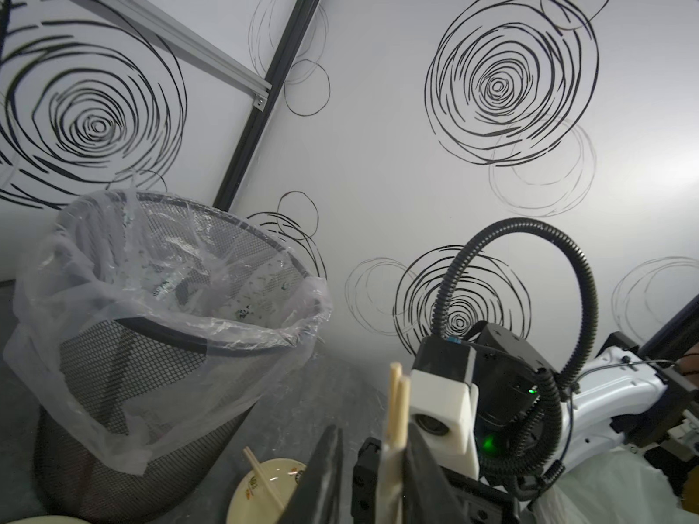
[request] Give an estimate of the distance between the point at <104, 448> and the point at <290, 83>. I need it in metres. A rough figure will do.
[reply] 0.73 metres.
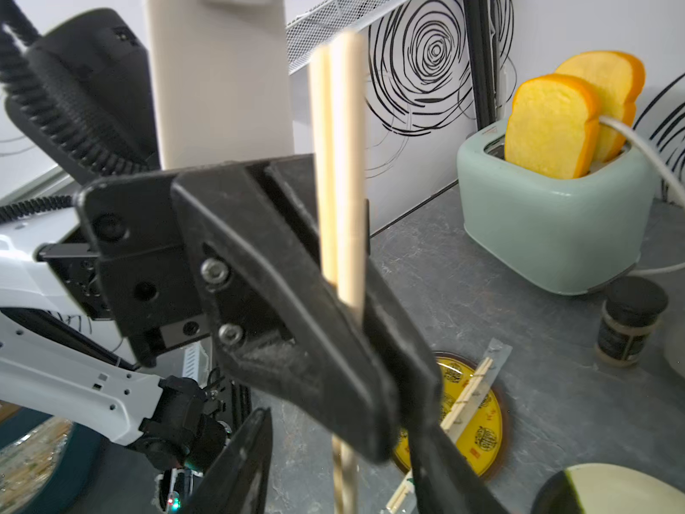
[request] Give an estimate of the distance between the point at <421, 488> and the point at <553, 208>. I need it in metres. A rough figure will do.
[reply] 0.35 metres.
